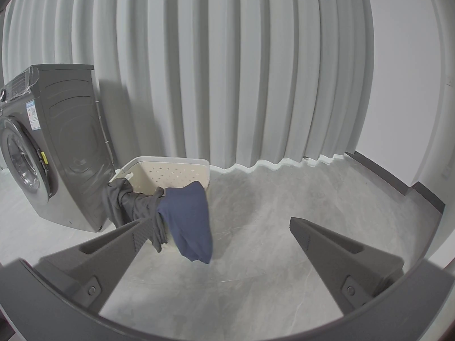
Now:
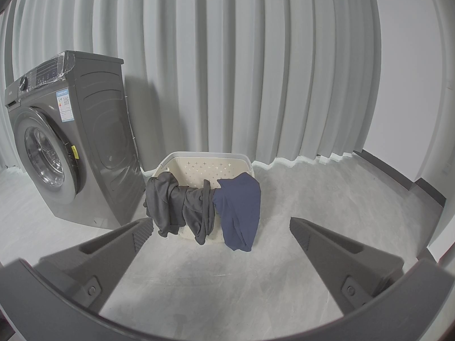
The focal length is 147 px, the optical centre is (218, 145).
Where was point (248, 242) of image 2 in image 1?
[202, 254]
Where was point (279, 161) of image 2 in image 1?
[262, 164]
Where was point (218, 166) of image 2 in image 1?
[182, 172]
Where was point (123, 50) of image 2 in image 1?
[97, 55]
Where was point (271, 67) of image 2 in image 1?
[248, 64]
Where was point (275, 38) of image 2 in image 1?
[252, 34]
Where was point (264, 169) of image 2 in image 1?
[245, 172]
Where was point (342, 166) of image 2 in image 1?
[331, 169]
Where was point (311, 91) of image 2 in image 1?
[295, 89]
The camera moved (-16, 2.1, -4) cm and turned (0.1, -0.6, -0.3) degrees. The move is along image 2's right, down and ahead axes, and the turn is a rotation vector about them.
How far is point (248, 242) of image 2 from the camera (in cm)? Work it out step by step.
Match in image 1: (202, 254)
Lens distortion: too large to triangulate
Depth by eye ≈ 47.6 cm
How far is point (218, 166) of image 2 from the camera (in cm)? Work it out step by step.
Match in image 1: (182, 172)
Lens distortion: small
With the camera's turn undone = (182, 172) rotated by (-0.1, 0.6, 0.3) degrees = (183, 172)
Parallax in x = 183 - 218 = -35 px
Pixels from centre = 183 - 218 = -35 px
Depth = (focal length · move right - pixels from centre · move ahead) / parallax = (147 · (-16) - (-35) · (-4)) / (-35) = (-2352 - 140) / (-35) = -2492 / (-35) = 71.2 cm
